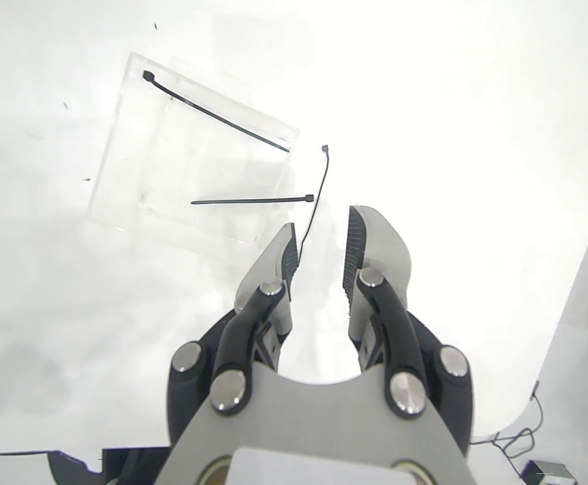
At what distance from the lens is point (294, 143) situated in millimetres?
173

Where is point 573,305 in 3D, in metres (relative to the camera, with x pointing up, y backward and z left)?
(-0.299, -0.989, -1.316)

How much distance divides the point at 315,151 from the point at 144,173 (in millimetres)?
124

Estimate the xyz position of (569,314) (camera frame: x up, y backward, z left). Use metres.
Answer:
(-0.340, -1.000, -1.304)

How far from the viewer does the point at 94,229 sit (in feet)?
0.612

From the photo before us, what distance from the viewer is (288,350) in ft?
0.732

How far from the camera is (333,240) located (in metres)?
0.196

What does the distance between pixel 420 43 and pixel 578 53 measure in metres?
0.141

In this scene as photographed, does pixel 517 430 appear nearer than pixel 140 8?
No

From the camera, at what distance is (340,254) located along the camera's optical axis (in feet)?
0.655

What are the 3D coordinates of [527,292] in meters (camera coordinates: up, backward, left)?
(-0.050, -0.217, -0.237)

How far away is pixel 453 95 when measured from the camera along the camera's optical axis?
0.165 metres

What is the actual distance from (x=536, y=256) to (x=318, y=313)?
220 mm

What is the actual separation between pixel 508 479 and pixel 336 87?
2143mm

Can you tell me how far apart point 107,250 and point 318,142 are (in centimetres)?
17.6

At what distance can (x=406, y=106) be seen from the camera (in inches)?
6.56

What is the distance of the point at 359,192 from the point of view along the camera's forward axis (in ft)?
0.608

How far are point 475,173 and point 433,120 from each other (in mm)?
61

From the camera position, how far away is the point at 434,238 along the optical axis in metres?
0.199

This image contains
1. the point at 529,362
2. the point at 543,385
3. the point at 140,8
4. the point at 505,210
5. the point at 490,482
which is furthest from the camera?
the point at 490,482

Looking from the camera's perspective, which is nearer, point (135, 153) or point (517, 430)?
point (135, 153)

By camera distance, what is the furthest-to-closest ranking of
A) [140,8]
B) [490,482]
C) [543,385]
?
[490,482], [543,385], [140,8]

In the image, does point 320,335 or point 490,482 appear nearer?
point 320,335
